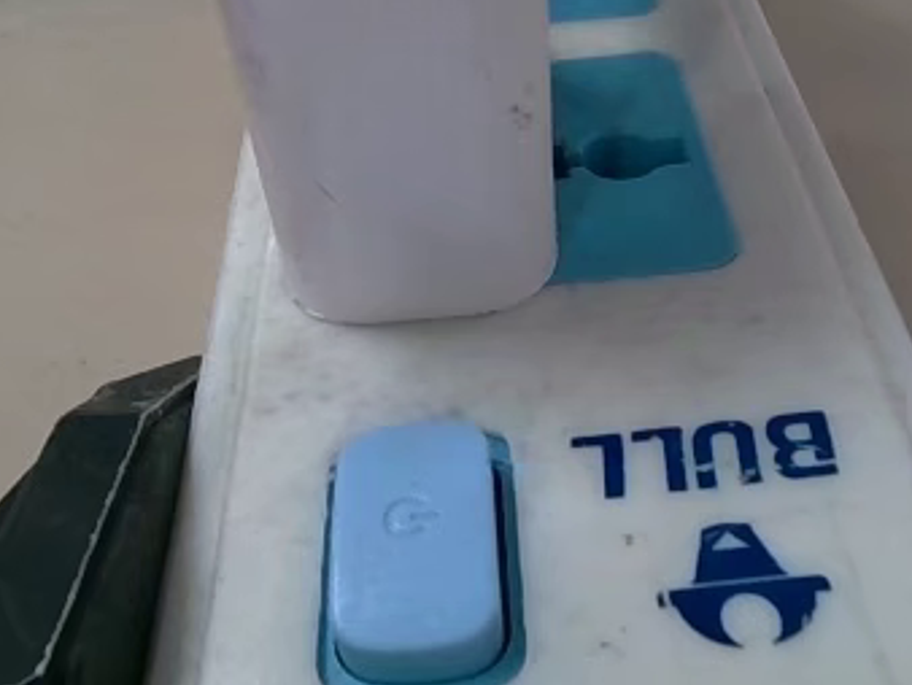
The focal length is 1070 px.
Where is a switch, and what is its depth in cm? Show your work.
Pixel: (414, 556)
Edges: (325, 560), (516, 560)
Size in pixels = 516 - 325 = 191 px
Physical size: about 1.2 cm
Depth = focal length * physical size / size in pixels = 1070 * 1.2 / 191 = 6.7 cm
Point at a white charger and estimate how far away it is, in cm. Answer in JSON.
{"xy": [379, 4], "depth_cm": 6.9}
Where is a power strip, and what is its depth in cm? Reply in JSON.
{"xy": [692, 462], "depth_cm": 7.3}
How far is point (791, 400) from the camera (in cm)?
7.6
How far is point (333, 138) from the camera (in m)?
0.075
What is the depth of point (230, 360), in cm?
8.3
